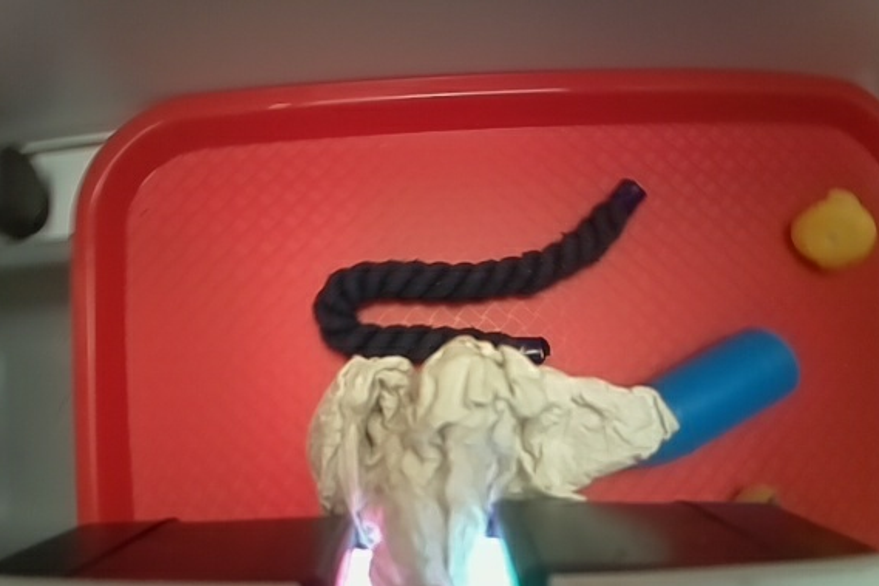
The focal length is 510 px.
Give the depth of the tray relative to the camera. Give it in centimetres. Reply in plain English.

In this image, the depth of the tray is roughly 24.3 centimetres.

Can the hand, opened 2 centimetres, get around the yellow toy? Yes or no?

no

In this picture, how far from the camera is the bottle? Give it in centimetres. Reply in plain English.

Looking through the camera, the bottle is about 20.8 centimetres away.

